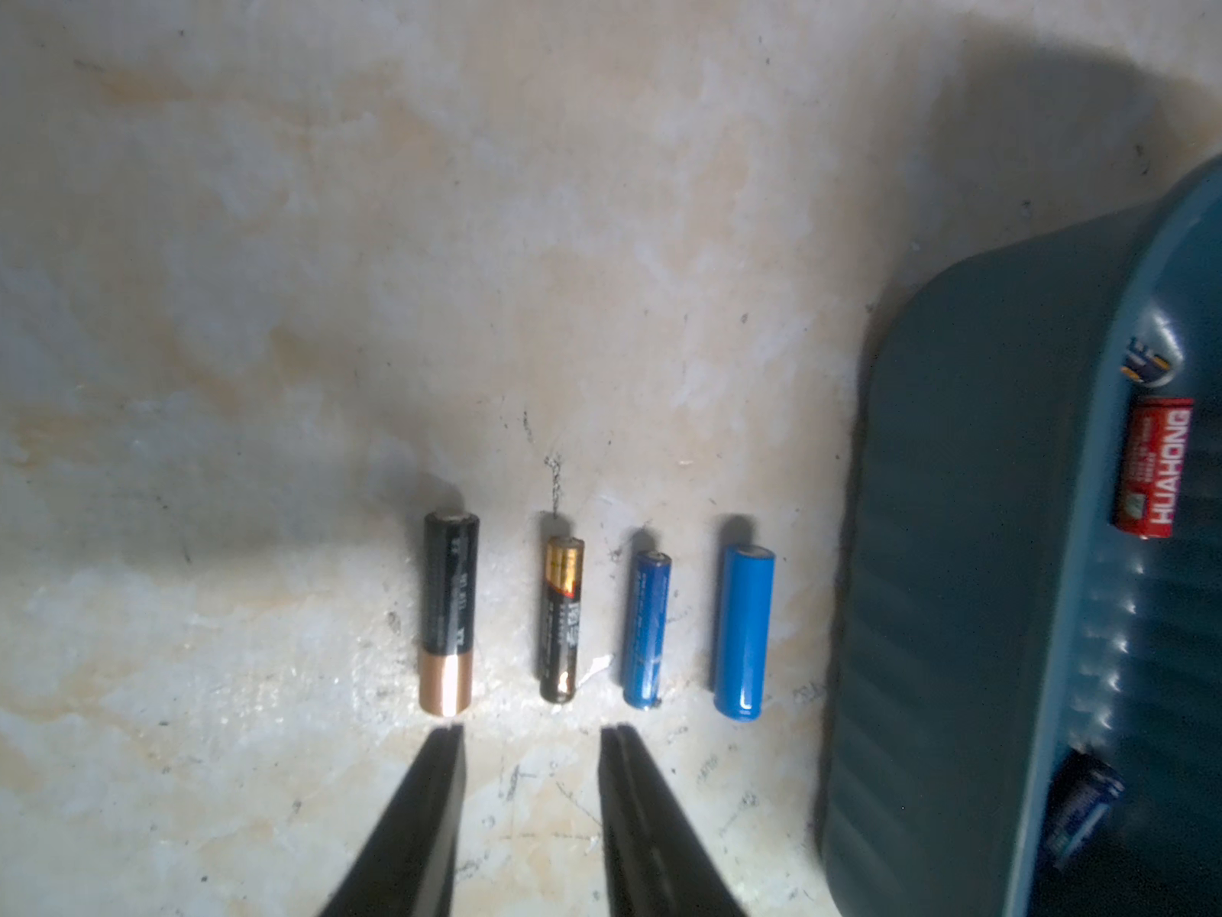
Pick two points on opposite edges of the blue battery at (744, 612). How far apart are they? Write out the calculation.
Physical span ≈ 5.0 cm
Endpoints: (734, 719), (751, 545)
Span in the image = √((751 − 734)² + (719 − 545)²) = 175 px
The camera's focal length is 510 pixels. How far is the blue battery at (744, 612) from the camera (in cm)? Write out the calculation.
Depth = focal length × physical span / span in the image = 510 × 5.0 / 175 = 14.6 cm
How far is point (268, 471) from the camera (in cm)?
12.4
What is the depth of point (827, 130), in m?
0.147
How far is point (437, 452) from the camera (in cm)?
13.3
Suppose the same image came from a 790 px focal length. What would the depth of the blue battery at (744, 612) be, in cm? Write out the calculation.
Depth = focal length × physical span / span in the image = 790 × 5.0 / 175 = 22.6 cm
